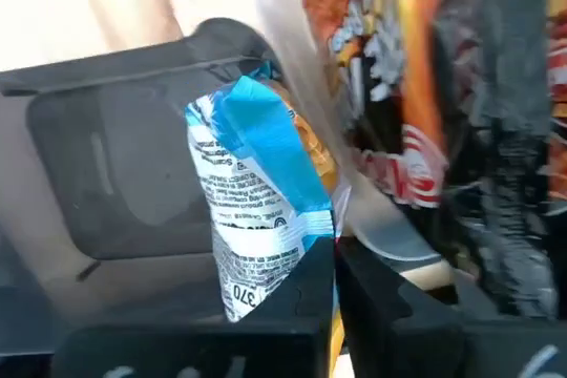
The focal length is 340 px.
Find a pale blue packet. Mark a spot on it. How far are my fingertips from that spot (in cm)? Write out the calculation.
Where the fingertips would meet: at (336, 248), depth ≈ 10.9 cm
Pale blue packet: at (251, 180), depth ≈ 10.8 cm
Forward = object depth - fingertip depth = 10.8 - 10.9 = -0.1 cm
Right of the fingertips ≈ -2.7 cm
Down from the fingertips ≈ -2.2 cm
Total distance = √(forward² + right² + down²) = √((-0.1)² + (-2.7)² + (-2.2)²) = 3.5 cm
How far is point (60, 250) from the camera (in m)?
0.245
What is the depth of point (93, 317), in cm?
25.8
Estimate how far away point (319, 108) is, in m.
0.196
